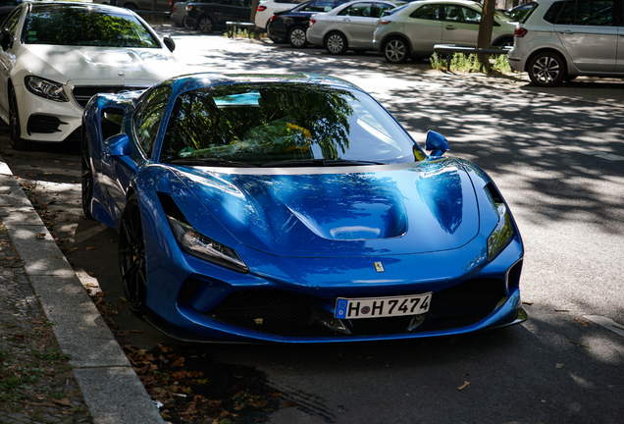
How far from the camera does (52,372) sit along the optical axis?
11.0 ft

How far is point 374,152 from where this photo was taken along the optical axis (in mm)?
4734

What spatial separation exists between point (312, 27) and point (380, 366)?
1964 cm

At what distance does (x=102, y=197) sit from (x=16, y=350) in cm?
212

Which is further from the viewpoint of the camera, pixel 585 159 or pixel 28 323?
pixel 585 159

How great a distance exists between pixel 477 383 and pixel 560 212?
137 inches

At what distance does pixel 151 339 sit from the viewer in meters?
4.00

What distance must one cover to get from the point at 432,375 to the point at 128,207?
200 cm

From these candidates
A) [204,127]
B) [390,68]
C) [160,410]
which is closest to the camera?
[160,410]

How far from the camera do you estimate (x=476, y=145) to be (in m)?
9.66

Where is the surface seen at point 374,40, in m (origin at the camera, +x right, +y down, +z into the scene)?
(1.66, -4.57, 19.86)

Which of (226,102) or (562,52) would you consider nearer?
(226,102)

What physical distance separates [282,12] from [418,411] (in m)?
22.8

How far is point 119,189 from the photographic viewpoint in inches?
195

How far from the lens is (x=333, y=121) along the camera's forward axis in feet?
15.9

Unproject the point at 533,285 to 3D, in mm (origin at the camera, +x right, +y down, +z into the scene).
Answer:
(1456, 481, 4895)

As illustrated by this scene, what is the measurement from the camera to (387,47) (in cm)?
1967

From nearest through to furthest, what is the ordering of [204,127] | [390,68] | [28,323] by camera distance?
[28,323], [204,127], [390,68]

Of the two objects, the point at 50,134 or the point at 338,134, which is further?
the point at 50,134

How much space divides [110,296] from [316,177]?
149 cm

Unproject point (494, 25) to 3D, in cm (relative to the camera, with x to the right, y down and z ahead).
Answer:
(487, -497, 1978)

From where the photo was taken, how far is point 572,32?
1499 centimetres

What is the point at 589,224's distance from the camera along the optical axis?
6.29 meters
